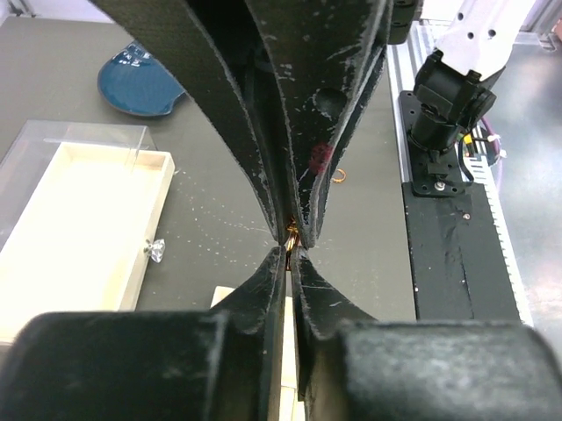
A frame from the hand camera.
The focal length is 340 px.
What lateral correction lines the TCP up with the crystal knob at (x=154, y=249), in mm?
Should be 139 mm to the left.
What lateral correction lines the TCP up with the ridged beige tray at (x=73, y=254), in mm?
Should be 232 mm to the left.
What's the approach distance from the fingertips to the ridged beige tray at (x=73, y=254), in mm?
About 117 mm.
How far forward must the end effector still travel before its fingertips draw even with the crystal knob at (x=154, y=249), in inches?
Still 4.6 in.
